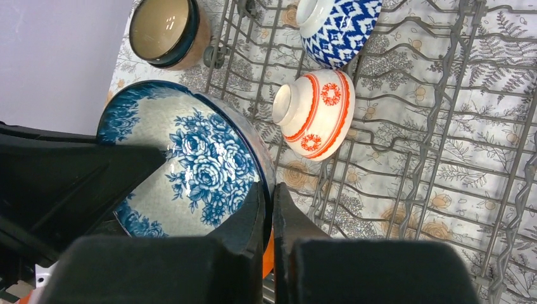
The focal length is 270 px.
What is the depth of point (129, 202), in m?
0.186
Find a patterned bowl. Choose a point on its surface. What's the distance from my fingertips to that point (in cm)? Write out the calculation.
Where the fingertips would meet: at (269, 188), depth ≈ 14.9 cm
Patterned bowl: at (336, 22), depth ≈ 28.7 cm
Ahead = object depth − fingertip depth = 28.7 − 14.9 = 13.8 cm
Right of the fingertips ≈ 7.0 cm
Down from the fingertips ≈ -15.8 cm
Total distance = √(ahead² + right² + down²) = √(13.8² + 7.0² + (-15.8)²) = 22.1 cm
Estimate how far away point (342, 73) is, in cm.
30.9
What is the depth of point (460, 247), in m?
0.309
